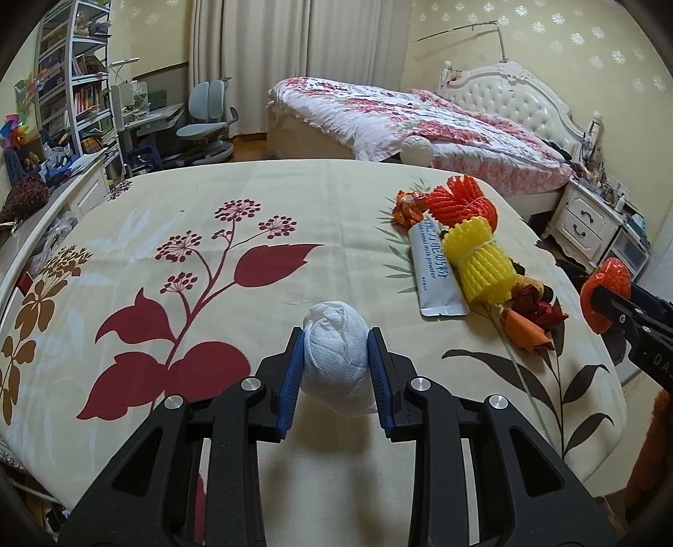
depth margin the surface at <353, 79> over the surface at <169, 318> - 2252 millimeters
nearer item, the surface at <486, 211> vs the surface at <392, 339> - the surface at <392, 339>
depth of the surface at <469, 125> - 1051 millimeters
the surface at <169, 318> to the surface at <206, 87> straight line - 2493 millimeters
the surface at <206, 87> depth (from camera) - 1673 millimeters
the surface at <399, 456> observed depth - 118 millimeters
